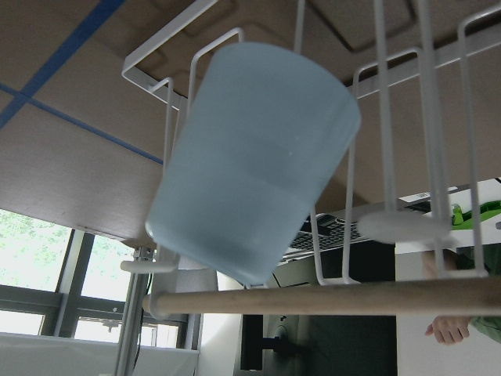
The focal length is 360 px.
**Question:** Determine the physical width of the cup. Answer in a sentence.
**Answer:** The cup measures 2.5 inches across.

**Question:** Camera distance of the cup? Answer in a sentence.
**Answer:** The cup lies at roughly 5.2 inches from the camera.

